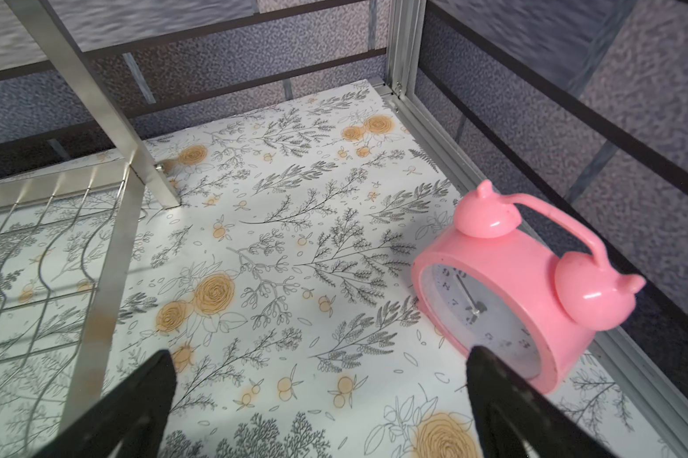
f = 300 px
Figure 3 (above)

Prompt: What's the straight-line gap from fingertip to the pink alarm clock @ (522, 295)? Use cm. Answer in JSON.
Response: {"value_cm": 12.6}

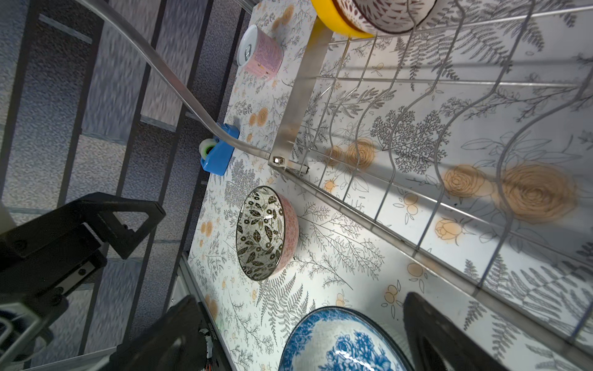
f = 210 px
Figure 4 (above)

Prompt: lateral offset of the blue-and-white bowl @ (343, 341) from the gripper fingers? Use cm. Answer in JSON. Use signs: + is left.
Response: {"left_cm": -4.0}

